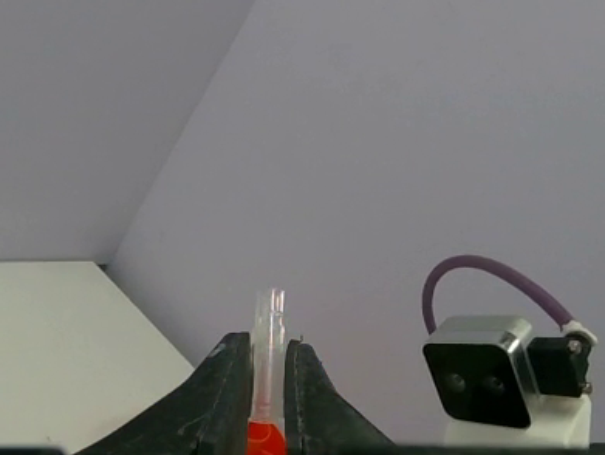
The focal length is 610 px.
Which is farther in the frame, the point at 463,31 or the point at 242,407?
the point at 463,31

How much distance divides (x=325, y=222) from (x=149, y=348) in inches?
12.21

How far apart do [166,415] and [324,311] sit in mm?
751

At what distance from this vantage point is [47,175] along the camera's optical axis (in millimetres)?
798

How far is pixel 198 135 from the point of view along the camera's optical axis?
0.937 meters

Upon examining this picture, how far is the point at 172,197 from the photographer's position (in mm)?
959

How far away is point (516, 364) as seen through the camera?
23.5 centimetres

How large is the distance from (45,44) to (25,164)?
0.524 feet

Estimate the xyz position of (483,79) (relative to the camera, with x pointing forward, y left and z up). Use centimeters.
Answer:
(74.9, -21.6, 17.5)

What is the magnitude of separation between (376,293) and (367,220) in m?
0.097

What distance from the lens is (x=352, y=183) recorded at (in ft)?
2.700

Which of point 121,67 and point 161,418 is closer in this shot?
point 161,418

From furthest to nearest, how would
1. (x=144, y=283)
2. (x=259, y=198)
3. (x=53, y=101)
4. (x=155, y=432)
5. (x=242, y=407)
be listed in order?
(x=144, y=283) > (x=259, y=198) > (x=53, y=101) > (x=242, y=407) > (x=155, y=432)

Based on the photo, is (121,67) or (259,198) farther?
(259,198)

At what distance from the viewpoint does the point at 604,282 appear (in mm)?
682

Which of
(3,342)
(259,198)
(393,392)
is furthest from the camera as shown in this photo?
(259,198)

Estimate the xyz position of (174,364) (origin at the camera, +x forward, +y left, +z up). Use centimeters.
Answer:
(85.8, 18.5, -19.7)

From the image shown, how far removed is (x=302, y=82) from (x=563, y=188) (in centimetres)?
37.0

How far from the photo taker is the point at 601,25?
0.691 metres

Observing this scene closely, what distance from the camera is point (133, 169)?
0.918m

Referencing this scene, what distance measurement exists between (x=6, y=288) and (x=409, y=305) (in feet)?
1.734

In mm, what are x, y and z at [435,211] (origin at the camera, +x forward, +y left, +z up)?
(772, -167, 19)

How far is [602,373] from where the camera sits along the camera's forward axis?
0.679 m
